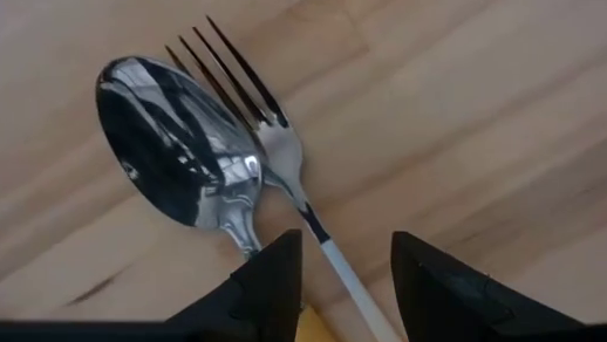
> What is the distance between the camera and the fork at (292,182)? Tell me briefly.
Estimated at 11.9 cm.
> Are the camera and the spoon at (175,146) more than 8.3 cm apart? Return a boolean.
true
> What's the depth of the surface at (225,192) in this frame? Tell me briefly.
Roughly 11.7 cm.
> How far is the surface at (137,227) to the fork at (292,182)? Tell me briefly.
Just about 5.5 cm.
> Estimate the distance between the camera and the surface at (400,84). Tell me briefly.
I'd say 11.7 cm.
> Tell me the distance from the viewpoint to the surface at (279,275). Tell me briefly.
7.5 cm, roughly.
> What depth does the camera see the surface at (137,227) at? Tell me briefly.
Roughly 12.8 cm.
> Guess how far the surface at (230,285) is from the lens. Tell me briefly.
I'd say 7.0 cm.
